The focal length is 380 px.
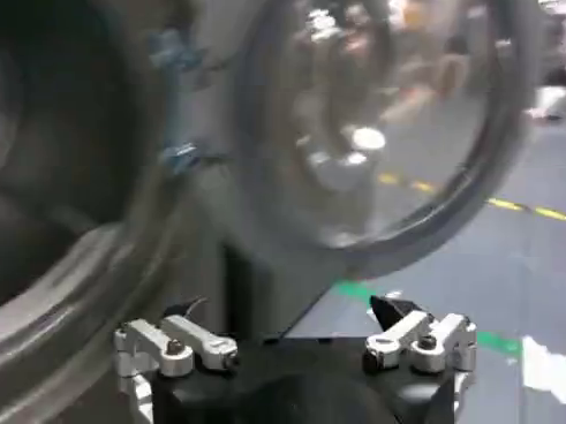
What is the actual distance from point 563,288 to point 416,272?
42.9 cm

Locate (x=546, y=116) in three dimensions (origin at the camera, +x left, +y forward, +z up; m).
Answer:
(-2.917, 4.249, 1.050)

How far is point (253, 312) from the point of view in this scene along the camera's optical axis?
848 mm

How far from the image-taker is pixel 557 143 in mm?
3036

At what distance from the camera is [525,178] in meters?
2.19

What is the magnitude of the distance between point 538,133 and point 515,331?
312.7 centimetres

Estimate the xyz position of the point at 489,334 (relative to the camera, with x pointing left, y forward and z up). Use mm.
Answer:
(-526, 971, -313)

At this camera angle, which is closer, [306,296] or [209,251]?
[209,251]

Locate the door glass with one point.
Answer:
(367, 116)

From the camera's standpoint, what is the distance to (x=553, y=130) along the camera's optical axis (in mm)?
3548

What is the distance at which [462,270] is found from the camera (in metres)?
1.26

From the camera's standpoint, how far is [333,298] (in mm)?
1108

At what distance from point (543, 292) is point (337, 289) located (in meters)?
0.62

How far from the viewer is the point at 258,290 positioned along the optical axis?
82.7cm

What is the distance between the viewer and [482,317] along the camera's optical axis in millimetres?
1034

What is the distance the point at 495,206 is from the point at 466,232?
370 mm

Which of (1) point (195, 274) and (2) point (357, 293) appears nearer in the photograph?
(1) point (195, 274)

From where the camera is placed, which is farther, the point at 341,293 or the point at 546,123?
the point at 546,123
